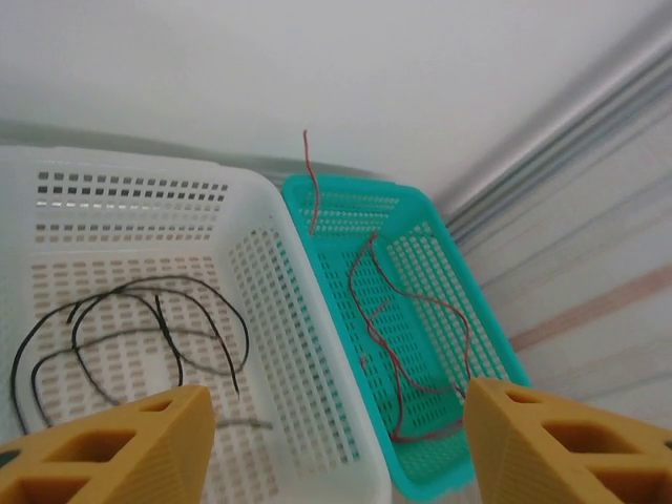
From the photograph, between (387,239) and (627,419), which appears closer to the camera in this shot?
(627,419)

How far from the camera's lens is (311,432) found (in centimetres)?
37.0

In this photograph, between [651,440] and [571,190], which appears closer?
[651,440]

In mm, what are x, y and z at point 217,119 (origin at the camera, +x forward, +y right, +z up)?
(462, -129, 147)

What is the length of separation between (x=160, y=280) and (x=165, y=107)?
181 millimetres

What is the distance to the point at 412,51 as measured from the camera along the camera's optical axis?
1.535 feet

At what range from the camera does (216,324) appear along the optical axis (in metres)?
0.42

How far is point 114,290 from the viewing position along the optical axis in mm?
377

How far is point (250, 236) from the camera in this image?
44.5 cm

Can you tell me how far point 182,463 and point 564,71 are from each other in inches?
28.08

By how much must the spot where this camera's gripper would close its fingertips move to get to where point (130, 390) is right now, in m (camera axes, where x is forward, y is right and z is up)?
(0.254, -0.173, -0.086)

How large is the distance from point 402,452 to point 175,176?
1.217ft

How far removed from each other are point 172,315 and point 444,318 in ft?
1.18

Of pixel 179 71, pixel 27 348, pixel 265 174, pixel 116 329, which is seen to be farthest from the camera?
pixel 265 174

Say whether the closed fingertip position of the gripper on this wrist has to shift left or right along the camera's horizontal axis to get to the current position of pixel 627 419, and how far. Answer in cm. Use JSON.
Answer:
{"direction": "right", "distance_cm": 5.0}

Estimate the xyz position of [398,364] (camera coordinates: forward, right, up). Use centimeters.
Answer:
(53.5, 8.7, -15.1)

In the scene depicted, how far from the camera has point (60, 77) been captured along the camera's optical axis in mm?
365

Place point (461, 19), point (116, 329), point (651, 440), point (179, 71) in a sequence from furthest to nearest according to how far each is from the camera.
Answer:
point (461, 19) > point (179, 71) > point (116, 329) > point (651, 440)

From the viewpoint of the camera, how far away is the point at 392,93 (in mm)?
519

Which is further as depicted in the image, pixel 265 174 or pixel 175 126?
pixel 265 174

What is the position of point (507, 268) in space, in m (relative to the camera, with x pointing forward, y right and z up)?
(0.747, 0.322, -0.035)

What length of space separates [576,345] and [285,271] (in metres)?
0.53

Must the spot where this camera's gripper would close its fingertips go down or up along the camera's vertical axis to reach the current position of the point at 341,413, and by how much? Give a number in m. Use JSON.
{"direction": "down", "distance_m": 0.107}

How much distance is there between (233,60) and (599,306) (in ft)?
2.06

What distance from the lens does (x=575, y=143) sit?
2.122ft

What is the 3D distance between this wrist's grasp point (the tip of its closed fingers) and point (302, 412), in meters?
0.31

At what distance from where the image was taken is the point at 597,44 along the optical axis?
574 millimetres
